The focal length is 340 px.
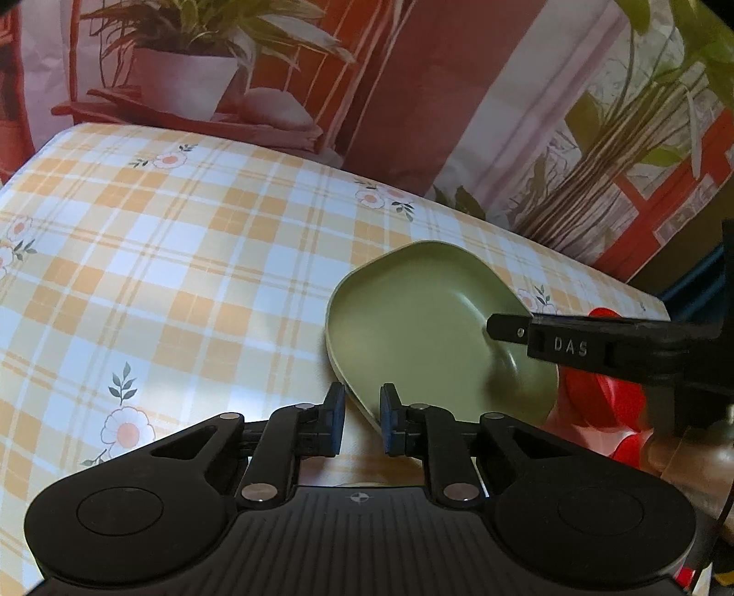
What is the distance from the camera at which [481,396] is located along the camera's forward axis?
18.8 centimetres

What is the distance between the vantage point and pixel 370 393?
0.173 meters

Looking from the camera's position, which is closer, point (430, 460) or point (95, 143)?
point (430, 460)

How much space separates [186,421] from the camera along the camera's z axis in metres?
0.144

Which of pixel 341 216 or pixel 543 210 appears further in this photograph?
pixel 543 210

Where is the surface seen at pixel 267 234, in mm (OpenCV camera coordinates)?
(-61, -49, 219)

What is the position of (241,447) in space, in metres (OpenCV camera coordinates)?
(-0.032, 0.038, 0.085)

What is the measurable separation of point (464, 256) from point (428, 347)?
2.62 inches

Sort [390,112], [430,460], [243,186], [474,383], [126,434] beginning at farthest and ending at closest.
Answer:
[390,112] > [243,186] > [474,383] > [126,434] > [430,460]

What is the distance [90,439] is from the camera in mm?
119

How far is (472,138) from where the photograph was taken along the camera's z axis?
31.4 centimetres

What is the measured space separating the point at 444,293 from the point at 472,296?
0.020 m

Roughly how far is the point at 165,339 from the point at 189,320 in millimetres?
17

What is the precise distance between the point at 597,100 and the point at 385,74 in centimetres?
21.9

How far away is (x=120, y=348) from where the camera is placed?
148 millimetres

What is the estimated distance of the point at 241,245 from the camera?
208 mm

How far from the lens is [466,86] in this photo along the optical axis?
26.6 cm
